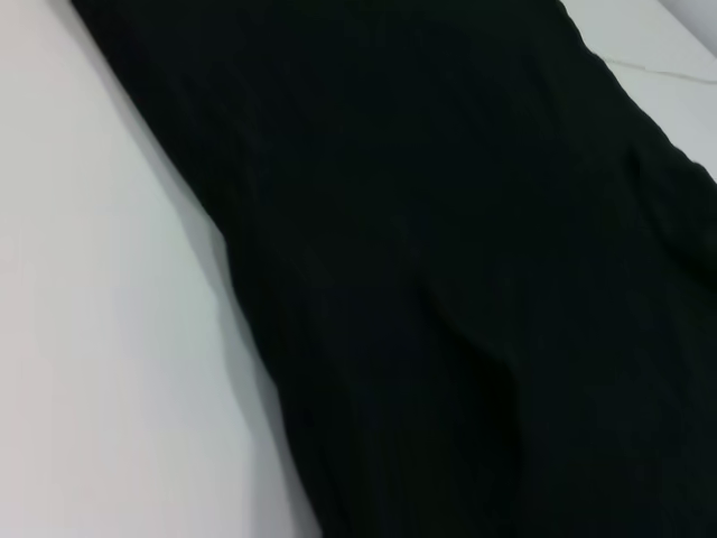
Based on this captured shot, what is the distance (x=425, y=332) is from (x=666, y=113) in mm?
482

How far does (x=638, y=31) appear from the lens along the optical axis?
31.50 inches

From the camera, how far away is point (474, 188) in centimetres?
39.7

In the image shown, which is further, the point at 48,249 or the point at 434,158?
the point at 434,158

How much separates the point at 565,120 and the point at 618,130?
6.7cm

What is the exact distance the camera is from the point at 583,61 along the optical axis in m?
0.616

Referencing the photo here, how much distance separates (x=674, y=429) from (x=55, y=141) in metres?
0.312

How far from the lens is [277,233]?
292mm

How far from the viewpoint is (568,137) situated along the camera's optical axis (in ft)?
1.624

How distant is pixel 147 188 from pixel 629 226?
321mm

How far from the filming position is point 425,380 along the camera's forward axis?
11.04 inches

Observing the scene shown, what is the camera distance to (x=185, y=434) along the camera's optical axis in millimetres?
223

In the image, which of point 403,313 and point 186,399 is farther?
point 403,313

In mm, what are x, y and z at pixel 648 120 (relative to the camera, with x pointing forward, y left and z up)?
(593, -256, 131)

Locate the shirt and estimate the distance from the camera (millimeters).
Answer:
(472, 279), 339 millimeters

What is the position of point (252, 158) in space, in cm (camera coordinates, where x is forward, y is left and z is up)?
(31.2, 4.5, 5.2)

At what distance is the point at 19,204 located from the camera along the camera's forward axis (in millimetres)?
244

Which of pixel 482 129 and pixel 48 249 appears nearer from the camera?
pixel 48 249
